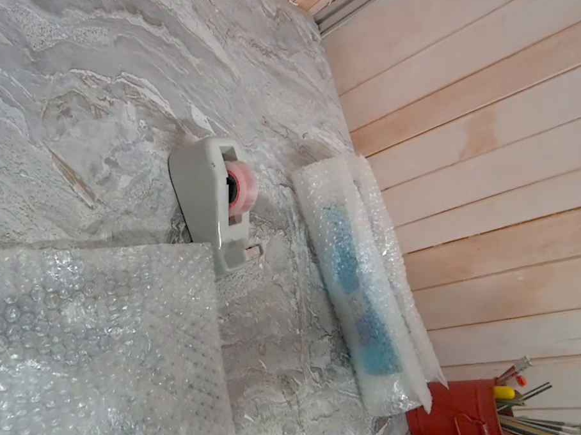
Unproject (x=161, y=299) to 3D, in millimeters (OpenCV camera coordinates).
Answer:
(-106, 63, 335)

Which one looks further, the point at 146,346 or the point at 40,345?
the point at 146,346

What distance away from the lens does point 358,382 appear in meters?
0.571

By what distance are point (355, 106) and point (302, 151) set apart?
11.45 inches

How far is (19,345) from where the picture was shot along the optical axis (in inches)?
8.91

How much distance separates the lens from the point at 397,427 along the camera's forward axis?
0.630 metres

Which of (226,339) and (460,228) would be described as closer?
(226,339)

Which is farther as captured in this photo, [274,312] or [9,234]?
[274,312]

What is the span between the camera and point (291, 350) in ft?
1.536

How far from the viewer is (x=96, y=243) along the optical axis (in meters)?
0.297

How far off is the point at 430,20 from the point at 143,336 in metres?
0.728

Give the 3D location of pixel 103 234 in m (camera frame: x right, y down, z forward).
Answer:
(-0.142, 0.012, 0.304)

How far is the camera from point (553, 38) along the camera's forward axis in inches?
30.00

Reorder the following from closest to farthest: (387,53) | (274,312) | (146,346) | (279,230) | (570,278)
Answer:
(146,346), (274,312), (279,230), (570,278), (387,53)

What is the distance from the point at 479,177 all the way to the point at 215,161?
0.576 meters

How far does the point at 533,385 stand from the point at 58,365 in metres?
0.787

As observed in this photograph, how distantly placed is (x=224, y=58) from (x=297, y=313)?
297mm

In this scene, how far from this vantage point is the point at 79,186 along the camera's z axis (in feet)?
0.973

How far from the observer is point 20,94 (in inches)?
10.89

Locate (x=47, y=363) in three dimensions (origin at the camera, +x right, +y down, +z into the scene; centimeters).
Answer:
(-15.2, 8.6, 23.9)

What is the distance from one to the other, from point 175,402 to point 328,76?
62.5 cm

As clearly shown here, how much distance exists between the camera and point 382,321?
1.808ft

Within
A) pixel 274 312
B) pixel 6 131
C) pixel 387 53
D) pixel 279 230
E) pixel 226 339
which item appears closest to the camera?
pixel 6 131
